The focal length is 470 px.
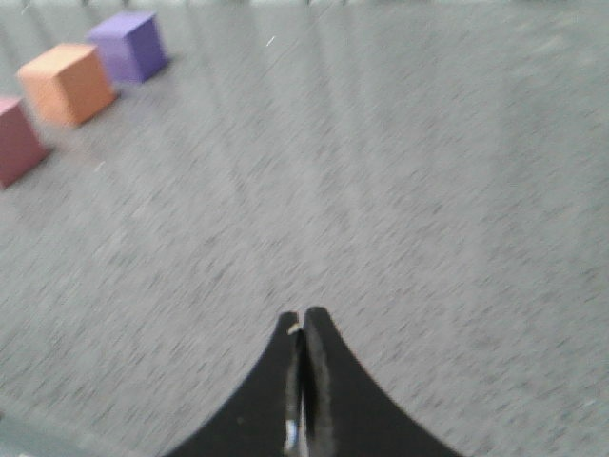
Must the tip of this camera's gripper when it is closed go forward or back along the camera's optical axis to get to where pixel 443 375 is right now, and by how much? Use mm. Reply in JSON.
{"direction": "forward", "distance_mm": 129}

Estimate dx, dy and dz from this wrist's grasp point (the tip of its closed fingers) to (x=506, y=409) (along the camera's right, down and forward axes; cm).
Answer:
(9.6, 6.1, 11.1)

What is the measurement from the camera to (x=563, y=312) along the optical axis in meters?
0.26

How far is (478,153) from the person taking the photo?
38.3cm

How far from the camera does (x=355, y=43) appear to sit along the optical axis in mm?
587

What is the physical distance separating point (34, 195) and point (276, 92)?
0.26 m

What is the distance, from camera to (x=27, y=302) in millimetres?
329

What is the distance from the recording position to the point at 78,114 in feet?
1.69

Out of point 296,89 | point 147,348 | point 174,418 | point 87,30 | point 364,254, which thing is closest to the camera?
point 174,418

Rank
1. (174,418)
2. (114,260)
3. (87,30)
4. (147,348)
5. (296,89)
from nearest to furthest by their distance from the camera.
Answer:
(174,418), (147,348), (114,260), (296,89), (87,30)

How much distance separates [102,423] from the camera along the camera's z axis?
25.4 cm

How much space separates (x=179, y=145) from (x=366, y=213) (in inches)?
8.44

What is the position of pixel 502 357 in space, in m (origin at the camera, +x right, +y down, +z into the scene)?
(0.106, 0.074, 0.248)

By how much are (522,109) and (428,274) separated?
0.22 m

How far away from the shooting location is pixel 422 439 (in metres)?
0.06

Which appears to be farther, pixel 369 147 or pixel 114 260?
pixel 369 147

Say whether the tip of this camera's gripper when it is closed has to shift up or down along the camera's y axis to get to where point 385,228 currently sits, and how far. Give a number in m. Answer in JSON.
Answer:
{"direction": "up", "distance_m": 0.024}

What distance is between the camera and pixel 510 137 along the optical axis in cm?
39.3

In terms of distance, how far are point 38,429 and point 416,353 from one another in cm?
21.1

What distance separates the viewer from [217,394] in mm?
256

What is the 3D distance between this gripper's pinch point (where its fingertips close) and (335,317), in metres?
0.17

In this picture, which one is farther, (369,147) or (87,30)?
(87,30)

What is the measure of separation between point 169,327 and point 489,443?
18.9 cm

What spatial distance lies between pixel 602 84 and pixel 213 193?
0.37 m

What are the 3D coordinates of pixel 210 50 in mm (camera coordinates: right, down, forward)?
(-122, -223, 632)

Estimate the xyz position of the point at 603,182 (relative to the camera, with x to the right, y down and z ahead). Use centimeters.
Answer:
(21.6, -2.5, 33.7)

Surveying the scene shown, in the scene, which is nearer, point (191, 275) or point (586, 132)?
point (191, 275)
